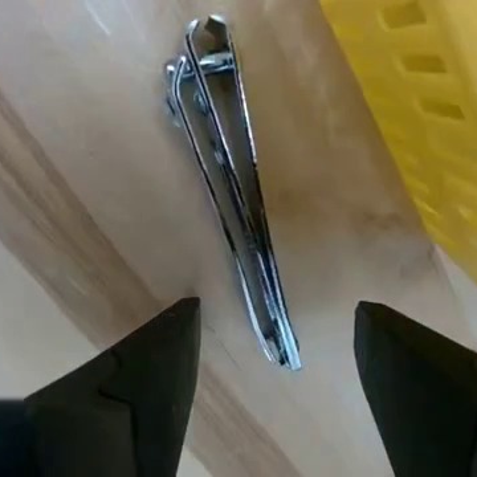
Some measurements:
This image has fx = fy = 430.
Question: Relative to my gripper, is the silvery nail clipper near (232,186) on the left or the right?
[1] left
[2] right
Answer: [1] left

